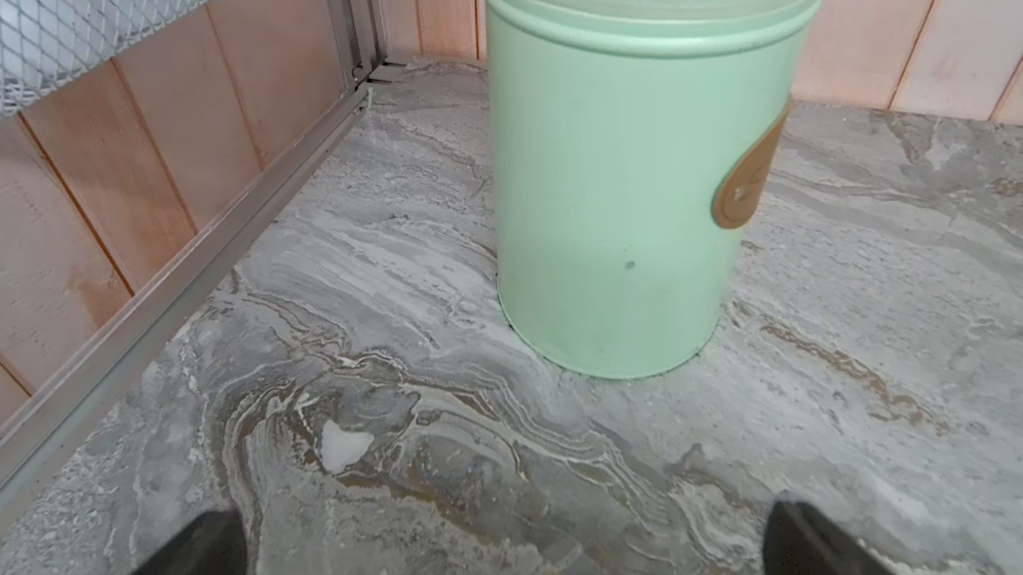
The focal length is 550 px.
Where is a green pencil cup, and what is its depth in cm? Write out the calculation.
Location: (618, 150)
Edges: (489, 80), (773, 152)
Span in the image = sqrt((773 - 489)^2 + (152 - 80)^2) = 293 px
Physical span: about 9.5 cm
Depth = focal length * physical span / span in the image = 550 * 9.5 / 293 = 17.8 cm
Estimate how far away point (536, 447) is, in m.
0.21
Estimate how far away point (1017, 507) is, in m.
0.19
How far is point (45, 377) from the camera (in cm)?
29.0
